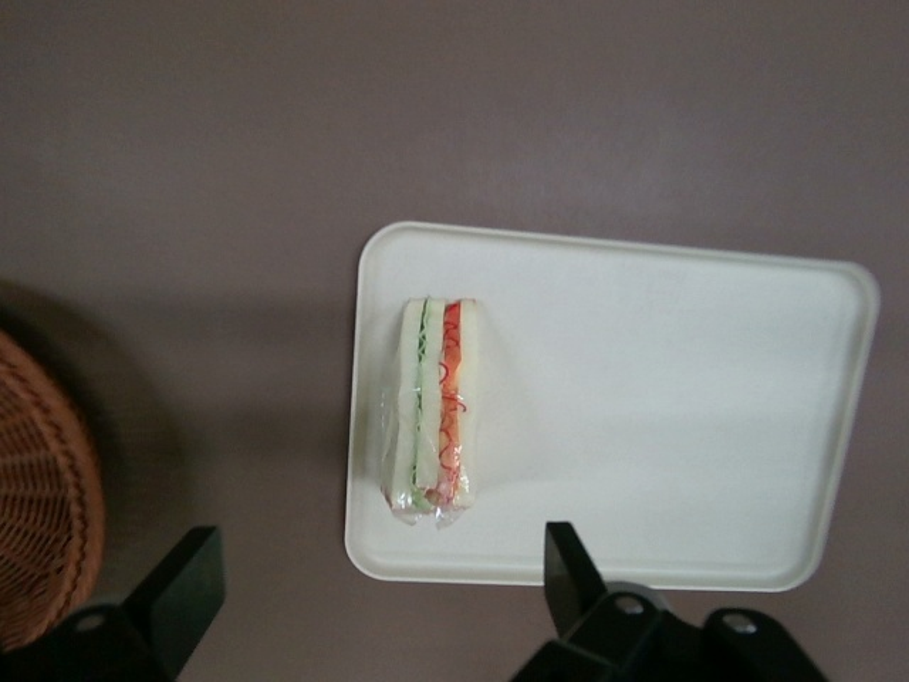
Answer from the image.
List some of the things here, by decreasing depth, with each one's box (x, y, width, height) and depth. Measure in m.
1. white tray: [345, 223, 533, 368], 0.413 m
2. brown wicker basket: [0, 331, 105, 320], 0.387 m
3. wrapped sandwich: [382, 298, 95, 225], 0.321 m

